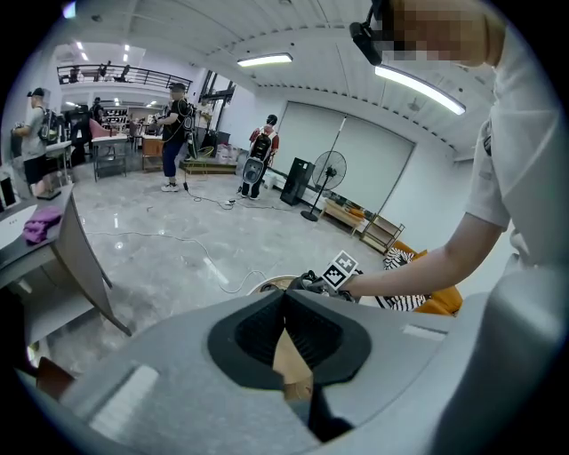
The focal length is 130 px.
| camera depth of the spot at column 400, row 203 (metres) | 2.6 |
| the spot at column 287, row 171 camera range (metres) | 4.0 |
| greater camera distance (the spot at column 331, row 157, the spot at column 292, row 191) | spot at column 292, row 191 |
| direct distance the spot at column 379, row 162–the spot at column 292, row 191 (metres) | 2.3 |
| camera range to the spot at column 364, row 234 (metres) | 3.0 |
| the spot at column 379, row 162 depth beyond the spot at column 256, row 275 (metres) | 1.5 |
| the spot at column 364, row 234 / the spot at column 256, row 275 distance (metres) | 2.9 |
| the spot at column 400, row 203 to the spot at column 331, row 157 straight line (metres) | 2.1 |
